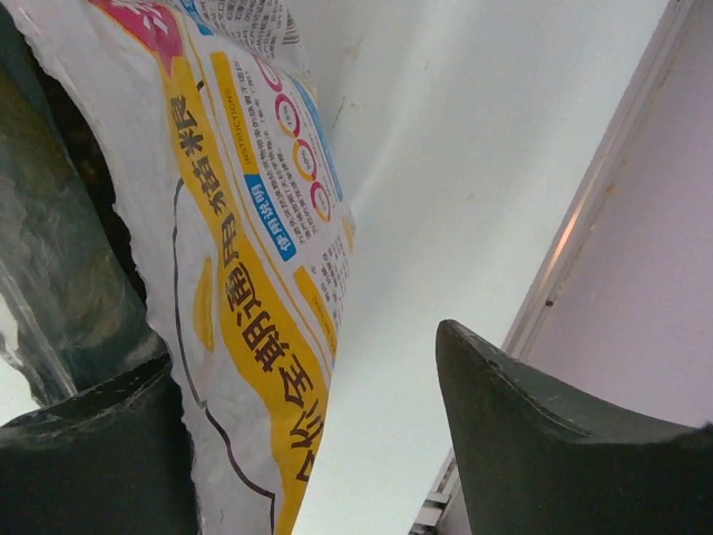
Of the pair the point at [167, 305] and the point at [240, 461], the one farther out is the point at [240, 461].
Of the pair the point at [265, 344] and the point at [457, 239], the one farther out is the point at [457, 239].
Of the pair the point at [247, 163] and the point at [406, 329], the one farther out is the point at [406, 329].
